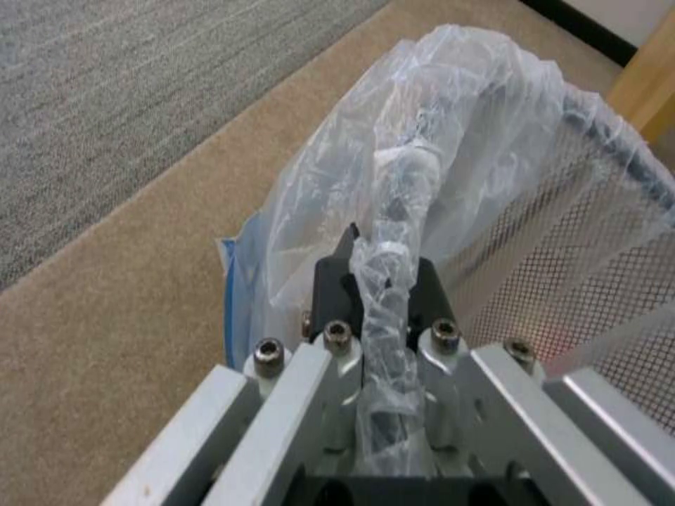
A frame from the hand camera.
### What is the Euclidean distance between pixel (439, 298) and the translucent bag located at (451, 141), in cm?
Roughly 4.7cm

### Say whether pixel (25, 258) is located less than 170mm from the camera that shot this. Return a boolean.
False

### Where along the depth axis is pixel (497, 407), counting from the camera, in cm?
Roughly 7.3cm

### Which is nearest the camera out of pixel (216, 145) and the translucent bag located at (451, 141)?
The translucent bag located at (451, 141)

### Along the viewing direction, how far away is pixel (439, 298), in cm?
Roughly 11.0cm

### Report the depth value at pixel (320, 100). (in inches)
Roughly 23.5in

